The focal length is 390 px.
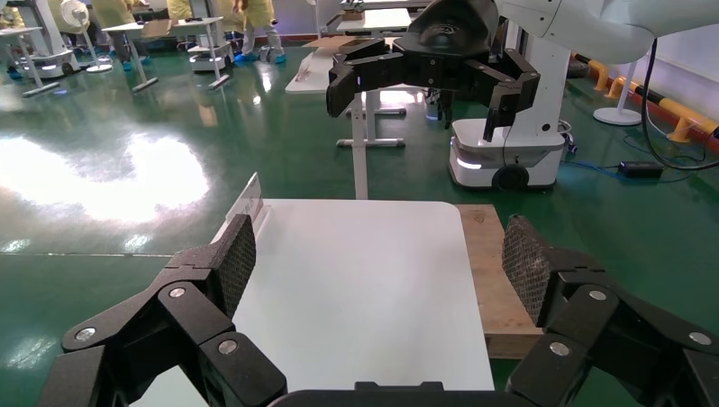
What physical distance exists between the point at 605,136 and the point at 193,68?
469.6cm

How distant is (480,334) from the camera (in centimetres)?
67.3

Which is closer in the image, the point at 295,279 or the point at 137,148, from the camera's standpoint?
the point at 295,279

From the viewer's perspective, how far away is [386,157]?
294.8 cm

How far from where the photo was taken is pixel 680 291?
172.8 cm

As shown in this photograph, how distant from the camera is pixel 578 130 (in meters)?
3.215

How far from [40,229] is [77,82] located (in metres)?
3.181

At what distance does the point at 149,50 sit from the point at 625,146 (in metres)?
6.206

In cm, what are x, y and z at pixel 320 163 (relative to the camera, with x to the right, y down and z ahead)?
(-30.1, -30.6, 301.3)

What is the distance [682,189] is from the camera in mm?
2467

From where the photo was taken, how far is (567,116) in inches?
136.47

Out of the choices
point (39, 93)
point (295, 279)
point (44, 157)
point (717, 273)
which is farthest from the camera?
point (39, 93)

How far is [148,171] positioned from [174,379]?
104.83 inches

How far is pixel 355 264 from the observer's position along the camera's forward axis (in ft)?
2.665

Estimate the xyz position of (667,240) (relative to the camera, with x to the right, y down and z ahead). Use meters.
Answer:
(1.596, 0.195, 2.027)

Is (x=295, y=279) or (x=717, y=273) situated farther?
(x=717, y=273)

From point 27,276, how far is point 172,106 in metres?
2.443

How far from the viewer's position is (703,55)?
9.613 ft

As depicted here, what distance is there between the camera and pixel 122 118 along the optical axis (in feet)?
12.101

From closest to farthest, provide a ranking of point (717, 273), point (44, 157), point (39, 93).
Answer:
point (717, 273), point (44, 157), point (39, 93)

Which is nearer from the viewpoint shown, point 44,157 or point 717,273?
point 717,273

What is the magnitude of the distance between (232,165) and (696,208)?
303.4 centimetres

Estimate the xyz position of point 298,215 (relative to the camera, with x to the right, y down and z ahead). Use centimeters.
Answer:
(-14.6, 3.0, 93.9)
